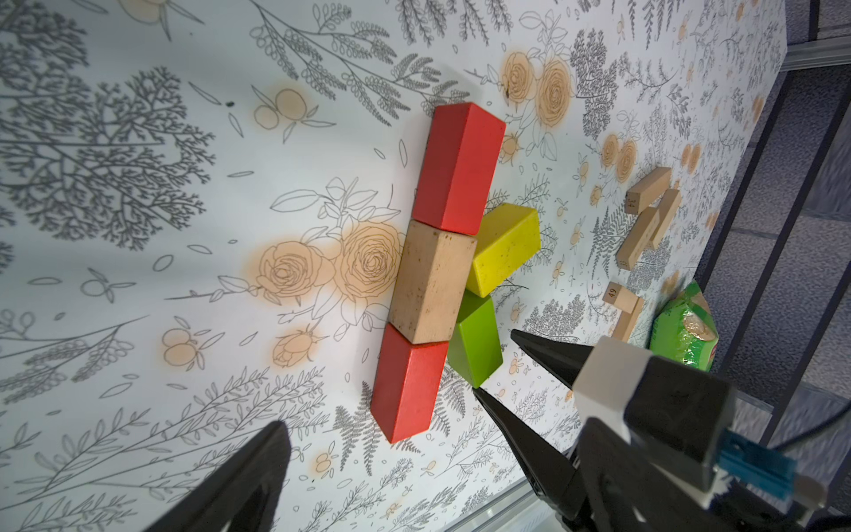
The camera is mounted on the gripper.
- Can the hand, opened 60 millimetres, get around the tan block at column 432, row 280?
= yep
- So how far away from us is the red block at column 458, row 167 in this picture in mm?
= 147
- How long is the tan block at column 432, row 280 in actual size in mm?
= 59
